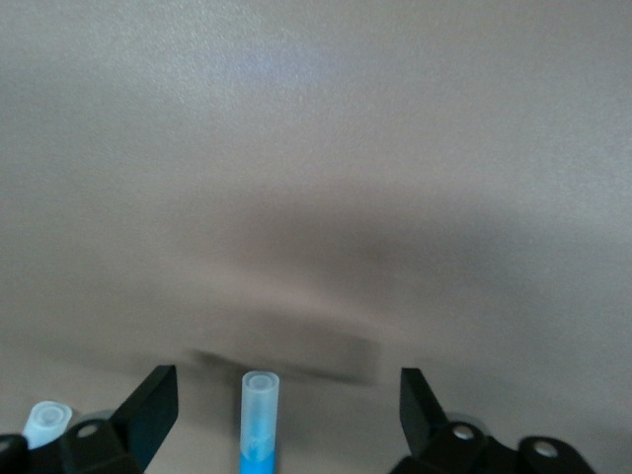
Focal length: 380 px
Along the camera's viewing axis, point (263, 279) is 154 millimeters out.
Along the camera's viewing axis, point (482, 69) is 134 millimeters out.
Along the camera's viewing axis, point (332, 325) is 158 millimeters out.
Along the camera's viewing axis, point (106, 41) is 134 millimeters out.
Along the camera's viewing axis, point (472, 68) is 134 millimeters out.
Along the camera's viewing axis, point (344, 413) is 168 millimeters out.
